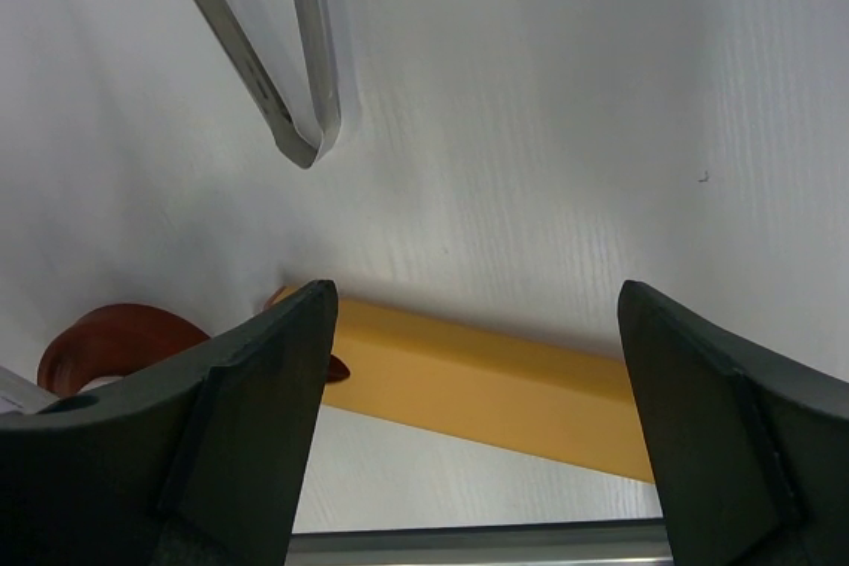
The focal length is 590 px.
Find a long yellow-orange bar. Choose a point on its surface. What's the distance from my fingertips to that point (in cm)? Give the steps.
Where the fingertips would meet: pixel (475, 294), depth ≈ 14.9 cm
Long yellow-orange bar: pixel (452, 379), depth ≈ 26.5 cm
Ahead = object depth − fingertip depth = 26.5 − 14.9 = 11.6 cm
Right of the fingertips ≈ -1.2 cm
Down from the fingertips ≈ 5.4 cm
Distance = √(ahead² + right² + down²) = √(11.6² + (-1.2)² + 5.4²) = 12.9 cm
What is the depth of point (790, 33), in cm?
22.0
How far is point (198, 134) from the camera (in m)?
0.268
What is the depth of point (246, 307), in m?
0.299
